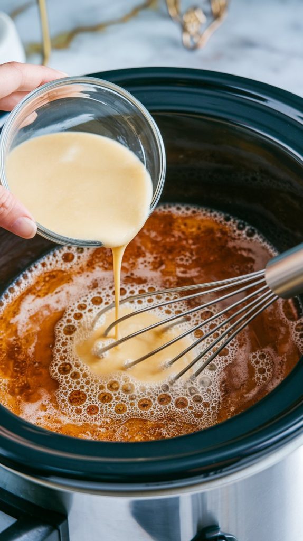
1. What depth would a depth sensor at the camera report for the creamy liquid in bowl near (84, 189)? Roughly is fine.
Approximately 567 millimeters
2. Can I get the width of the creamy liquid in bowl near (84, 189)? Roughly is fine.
Approximately 86 millimeters
